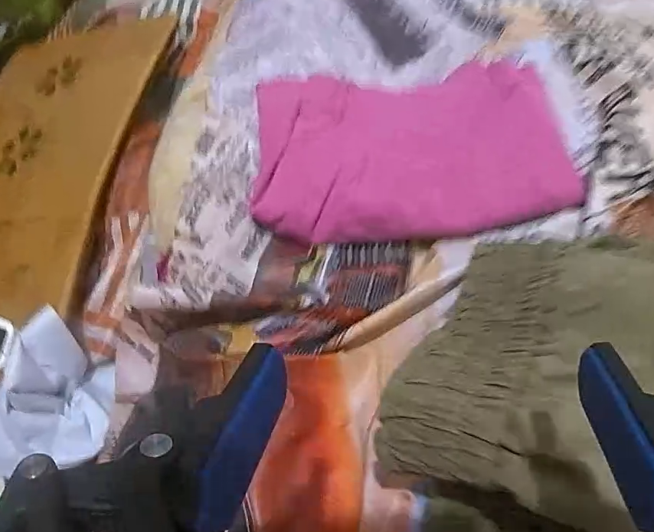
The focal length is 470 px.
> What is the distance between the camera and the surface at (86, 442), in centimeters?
approx. 33.6 centimeters
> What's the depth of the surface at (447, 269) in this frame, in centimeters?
approx. 29.6 centimeters
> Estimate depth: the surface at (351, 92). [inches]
approx. 16.1 inches
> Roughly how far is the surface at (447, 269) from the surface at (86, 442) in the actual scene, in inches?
approx. 12.6 inches
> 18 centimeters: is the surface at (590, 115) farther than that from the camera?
yep
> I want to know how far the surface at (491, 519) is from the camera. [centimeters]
approx. 19.0 centimeters
